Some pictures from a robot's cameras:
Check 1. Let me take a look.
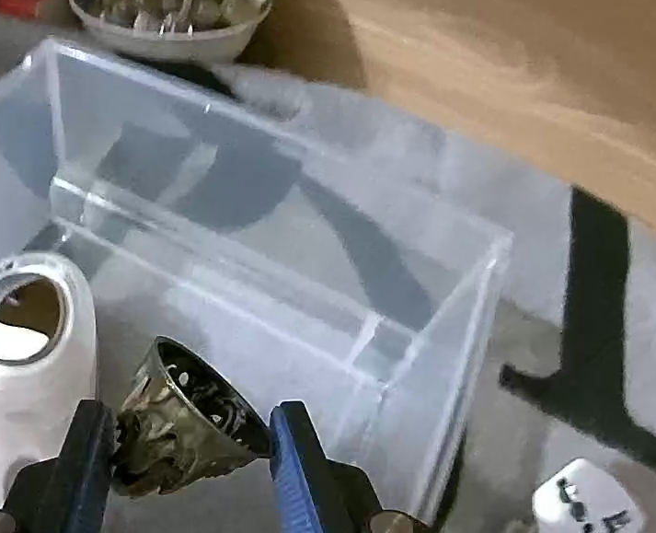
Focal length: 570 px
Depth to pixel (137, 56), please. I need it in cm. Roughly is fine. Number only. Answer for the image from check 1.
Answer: 25
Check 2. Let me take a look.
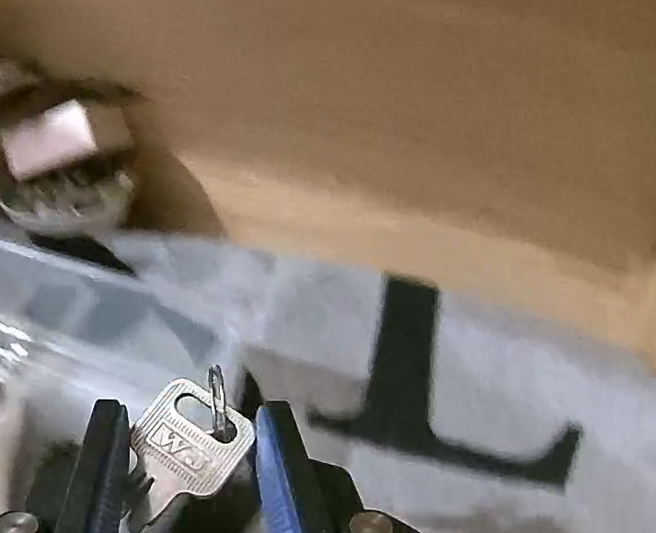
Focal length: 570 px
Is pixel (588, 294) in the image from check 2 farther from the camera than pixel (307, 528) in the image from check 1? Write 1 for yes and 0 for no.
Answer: 1
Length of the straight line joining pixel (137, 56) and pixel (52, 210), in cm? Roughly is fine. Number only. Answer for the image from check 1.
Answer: 9
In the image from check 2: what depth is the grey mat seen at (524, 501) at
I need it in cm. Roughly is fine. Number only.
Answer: 29
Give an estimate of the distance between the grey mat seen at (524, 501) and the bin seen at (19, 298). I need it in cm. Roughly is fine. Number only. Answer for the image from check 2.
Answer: 31
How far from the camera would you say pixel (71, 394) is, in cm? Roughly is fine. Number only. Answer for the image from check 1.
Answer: 14
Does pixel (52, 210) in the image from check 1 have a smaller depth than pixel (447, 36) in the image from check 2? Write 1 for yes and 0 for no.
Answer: 1
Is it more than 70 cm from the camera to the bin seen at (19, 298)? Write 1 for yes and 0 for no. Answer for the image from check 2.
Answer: 0
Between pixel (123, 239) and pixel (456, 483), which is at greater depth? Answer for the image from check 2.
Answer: pixel (123, 239)
